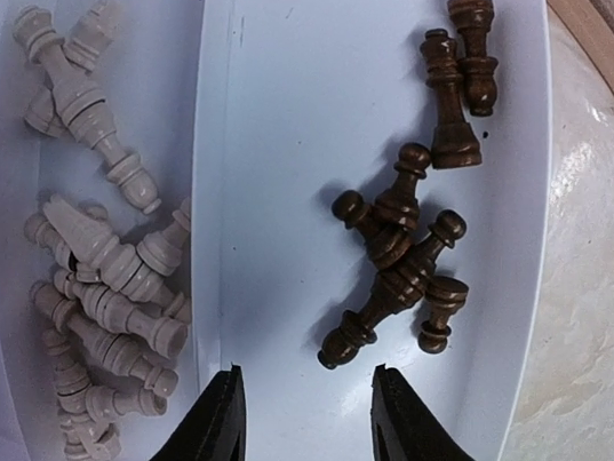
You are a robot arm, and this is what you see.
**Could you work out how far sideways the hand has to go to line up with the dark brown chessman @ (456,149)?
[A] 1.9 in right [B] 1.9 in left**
[A]

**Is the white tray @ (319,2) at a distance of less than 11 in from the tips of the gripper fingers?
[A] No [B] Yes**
[B]

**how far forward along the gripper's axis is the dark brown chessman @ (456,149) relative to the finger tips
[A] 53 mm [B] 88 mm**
[A]

